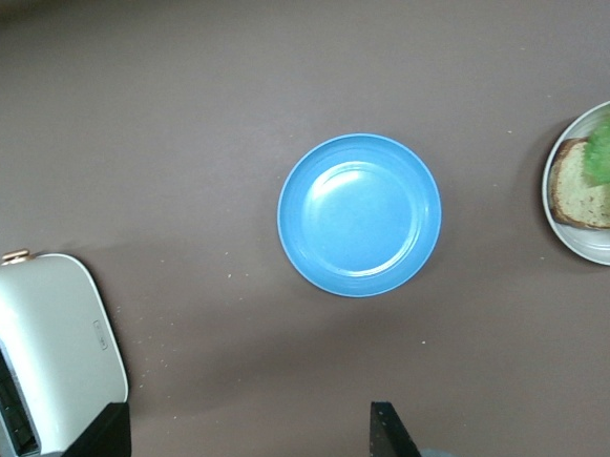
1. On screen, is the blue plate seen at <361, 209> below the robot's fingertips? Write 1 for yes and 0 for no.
0.
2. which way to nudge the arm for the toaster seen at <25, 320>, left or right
Left.
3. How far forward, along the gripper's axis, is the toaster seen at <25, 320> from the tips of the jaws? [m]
Roughly 0.229 m.
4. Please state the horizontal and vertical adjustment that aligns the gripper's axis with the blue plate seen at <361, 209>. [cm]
Right by 11.5 cm / up by 9.0 cm.
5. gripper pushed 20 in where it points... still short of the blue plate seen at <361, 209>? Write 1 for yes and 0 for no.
0
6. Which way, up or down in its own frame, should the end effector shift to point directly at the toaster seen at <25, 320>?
Down.
